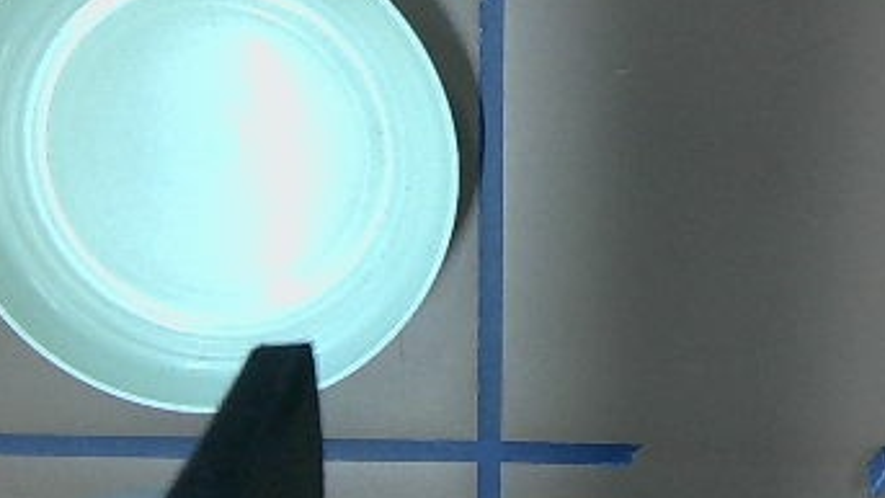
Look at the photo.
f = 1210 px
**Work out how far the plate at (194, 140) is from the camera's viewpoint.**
47.5 cm

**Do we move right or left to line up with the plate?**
left

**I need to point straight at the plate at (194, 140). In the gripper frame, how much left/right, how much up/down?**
left by 17.5 cm; down by 4.8 cm

